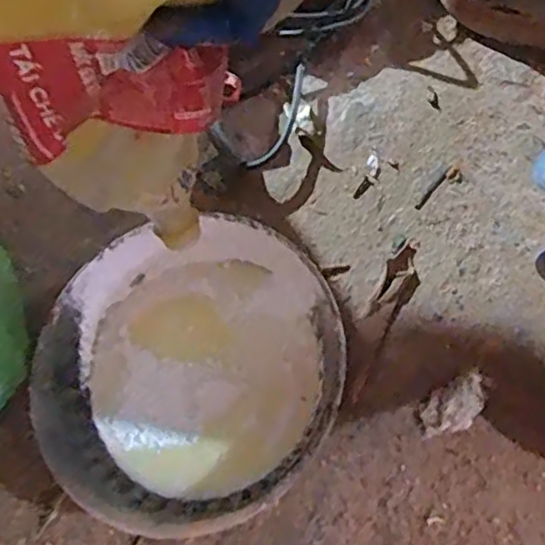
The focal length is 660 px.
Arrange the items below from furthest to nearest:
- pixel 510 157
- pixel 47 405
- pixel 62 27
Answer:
pixel 510 157, pixel 47 405, pixel 62 27

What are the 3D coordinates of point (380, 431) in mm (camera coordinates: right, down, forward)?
(83, 117, 510)

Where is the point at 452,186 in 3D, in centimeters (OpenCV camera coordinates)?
(16.1, -7.6, 56.7)

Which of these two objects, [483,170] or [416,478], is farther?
[483,170]

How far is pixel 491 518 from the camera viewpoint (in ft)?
1.57

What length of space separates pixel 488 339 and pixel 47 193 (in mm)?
414

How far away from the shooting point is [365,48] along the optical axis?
636mm

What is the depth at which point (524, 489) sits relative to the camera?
0.48 m

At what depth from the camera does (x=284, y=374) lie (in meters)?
0.52

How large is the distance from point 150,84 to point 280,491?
0.868 feet

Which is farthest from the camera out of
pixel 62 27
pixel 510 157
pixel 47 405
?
pixel 510 157

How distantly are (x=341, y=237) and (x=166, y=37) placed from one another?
0.26 m

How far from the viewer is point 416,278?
21.48 inches

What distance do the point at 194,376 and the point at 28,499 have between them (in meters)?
0.15

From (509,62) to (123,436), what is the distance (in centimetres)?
47.1

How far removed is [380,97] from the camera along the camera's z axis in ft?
2.01

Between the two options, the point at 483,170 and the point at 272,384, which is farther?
the point at 483,170

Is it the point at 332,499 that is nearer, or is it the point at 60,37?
the point at 60,37

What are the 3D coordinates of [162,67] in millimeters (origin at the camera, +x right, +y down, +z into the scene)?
(-62, -118, 377)

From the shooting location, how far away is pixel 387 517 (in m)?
0.49

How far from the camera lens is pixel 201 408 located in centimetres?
51.6

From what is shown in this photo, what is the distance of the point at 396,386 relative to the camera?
519 mm
